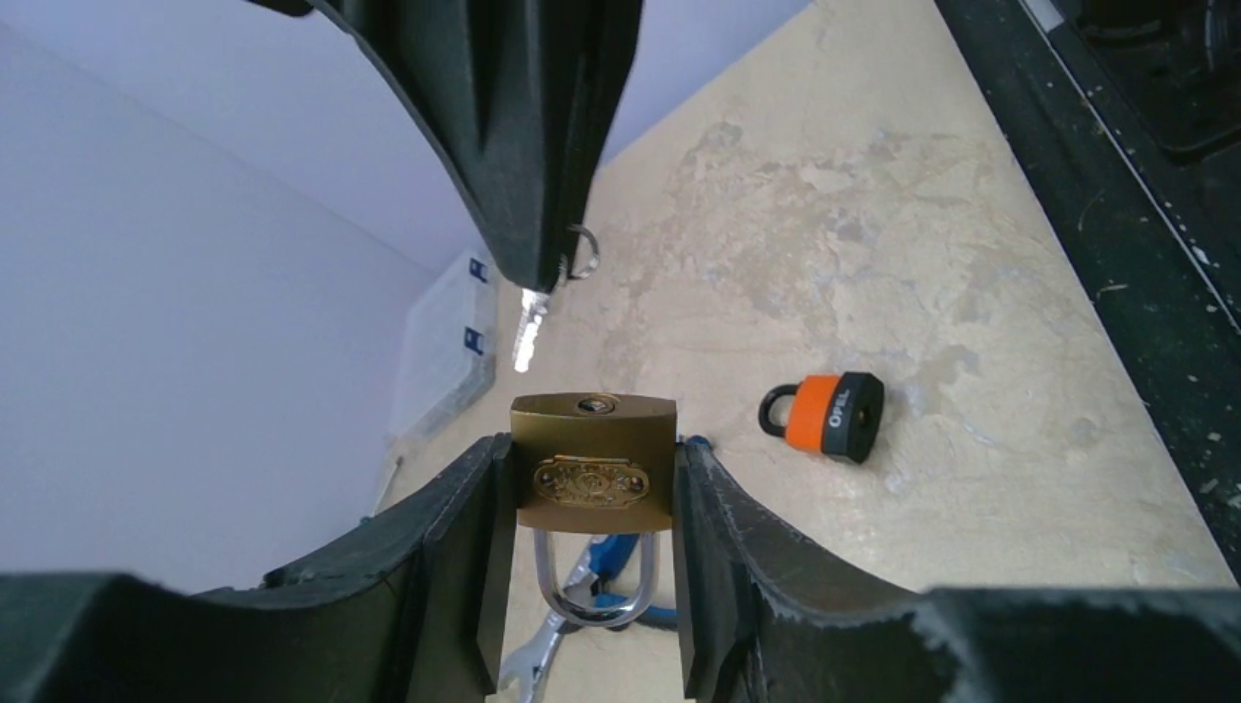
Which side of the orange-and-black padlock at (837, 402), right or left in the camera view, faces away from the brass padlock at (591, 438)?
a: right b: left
a
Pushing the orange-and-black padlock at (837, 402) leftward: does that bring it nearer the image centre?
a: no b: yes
b
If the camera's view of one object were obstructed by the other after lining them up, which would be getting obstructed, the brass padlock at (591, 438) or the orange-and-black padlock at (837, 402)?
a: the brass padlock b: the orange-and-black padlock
b
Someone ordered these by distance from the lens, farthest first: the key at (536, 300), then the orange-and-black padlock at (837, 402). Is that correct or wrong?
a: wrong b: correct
a
